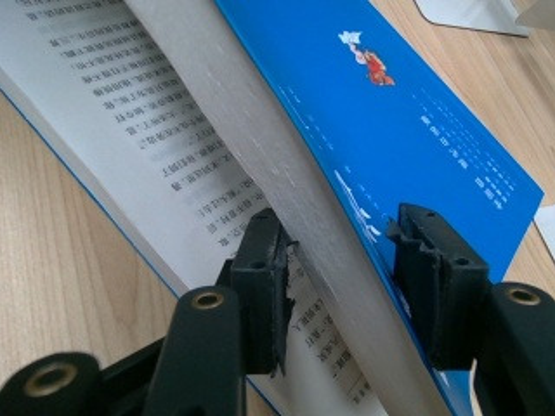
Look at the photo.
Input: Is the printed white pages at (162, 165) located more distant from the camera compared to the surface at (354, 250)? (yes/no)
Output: yes
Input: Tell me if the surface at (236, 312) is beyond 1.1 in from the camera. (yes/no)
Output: yes
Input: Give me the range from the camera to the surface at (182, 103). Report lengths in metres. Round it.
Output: 0.17
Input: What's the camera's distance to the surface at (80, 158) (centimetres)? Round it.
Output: 14
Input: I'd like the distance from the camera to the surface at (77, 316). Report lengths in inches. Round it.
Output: 5
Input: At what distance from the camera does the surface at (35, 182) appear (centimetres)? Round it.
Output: 14
